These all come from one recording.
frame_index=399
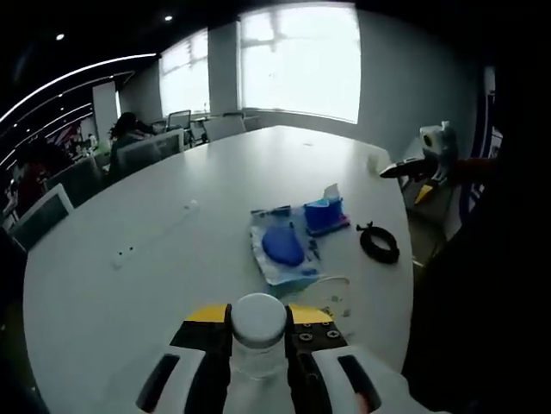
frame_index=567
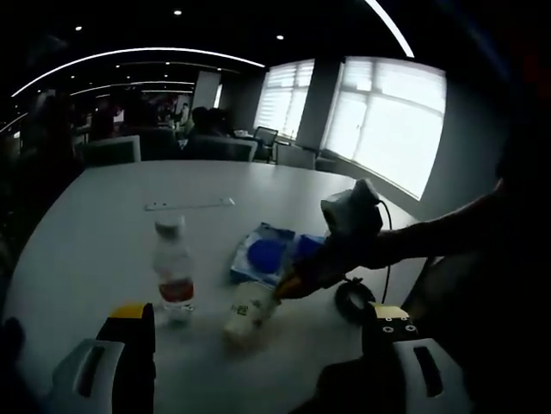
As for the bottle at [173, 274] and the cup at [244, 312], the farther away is the cup.
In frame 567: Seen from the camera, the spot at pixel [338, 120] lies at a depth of 259.2 cm.
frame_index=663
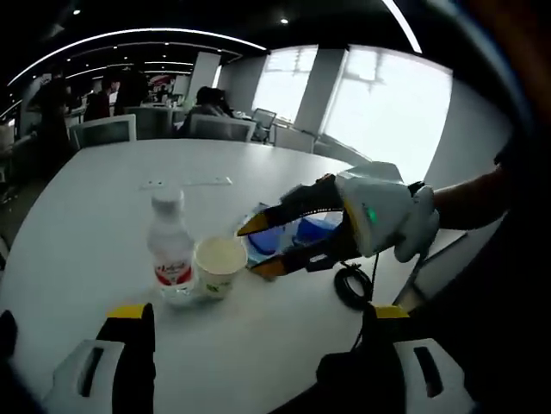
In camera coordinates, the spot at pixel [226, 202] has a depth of 49.2 cm.
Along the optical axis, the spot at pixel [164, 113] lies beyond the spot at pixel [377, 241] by 102.0 cm.
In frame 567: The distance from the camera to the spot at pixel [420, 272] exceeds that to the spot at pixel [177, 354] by 26.4 cm.
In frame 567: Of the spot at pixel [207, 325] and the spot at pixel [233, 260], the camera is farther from the spot at pixel [233, 260].
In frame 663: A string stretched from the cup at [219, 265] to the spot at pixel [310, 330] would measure 18.5 cm.
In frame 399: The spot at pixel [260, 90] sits 235.5 cm from the camera.
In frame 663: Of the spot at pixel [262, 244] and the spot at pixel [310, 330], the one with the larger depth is the spot at pixel [262, 244].
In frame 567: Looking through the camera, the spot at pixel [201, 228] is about 46.6 cm away.
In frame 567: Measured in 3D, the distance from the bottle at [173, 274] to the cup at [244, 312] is 11.4 cm.
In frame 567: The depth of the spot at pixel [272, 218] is 56.9 cm.
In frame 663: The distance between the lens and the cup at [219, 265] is 23.9 cm.
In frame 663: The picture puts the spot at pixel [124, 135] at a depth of 75.8 cm.
